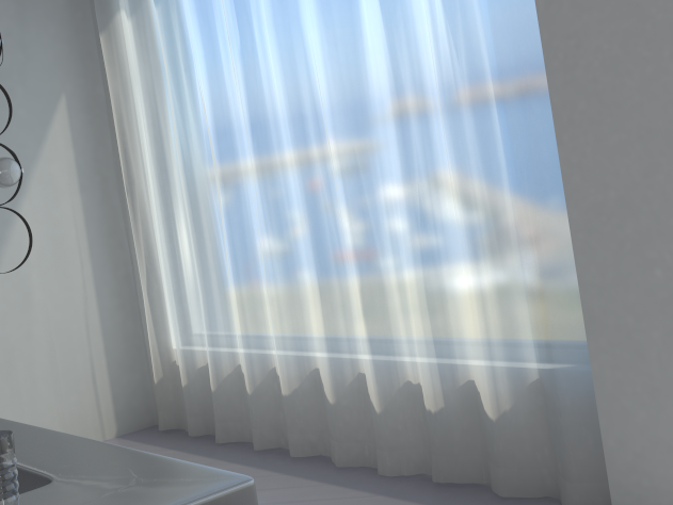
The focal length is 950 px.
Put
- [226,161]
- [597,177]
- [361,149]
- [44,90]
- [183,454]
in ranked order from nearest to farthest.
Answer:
[597,177]
[361,149]
[226,161]
[183,454]
[44,90]

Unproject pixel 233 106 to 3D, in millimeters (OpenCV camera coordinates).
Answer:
(-526, -747, 4768)

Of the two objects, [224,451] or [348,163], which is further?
[224,451]

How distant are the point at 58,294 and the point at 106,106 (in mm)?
1206

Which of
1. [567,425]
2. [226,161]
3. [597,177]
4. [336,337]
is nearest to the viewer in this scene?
[597,177]

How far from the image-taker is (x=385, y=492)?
4040 mm

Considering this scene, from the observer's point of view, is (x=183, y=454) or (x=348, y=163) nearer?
(x=348, y=163)

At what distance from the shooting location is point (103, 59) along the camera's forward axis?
5.58m

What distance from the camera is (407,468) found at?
418 centimetres

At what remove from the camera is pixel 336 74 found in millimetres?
4095

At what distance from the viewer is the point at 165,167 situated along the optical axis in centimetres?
532

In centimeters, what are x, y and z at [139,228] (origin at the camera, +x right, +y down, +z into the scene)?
(-118, -14, 559)

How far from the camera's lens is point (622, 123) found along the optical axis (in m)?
3.08

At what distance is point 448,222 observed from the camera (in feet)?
12.6

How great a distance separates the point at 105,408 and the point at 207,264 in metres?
1.31

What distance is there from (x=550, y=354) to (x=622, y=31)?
1158mm

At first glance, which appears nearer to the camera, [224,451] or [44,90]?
[224,451]

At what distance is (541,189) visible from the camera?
341 centimetres

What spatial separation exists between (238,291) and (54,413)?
1.52 m

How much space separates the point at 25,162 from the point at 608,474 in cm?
373

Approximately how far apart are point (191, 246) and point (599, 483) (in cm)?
265

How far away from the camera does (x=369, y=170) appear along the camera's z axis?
4.09 metres

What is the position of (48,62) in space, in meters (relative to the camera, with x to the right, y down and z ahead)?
(-1.75, -1.16, 5.60)
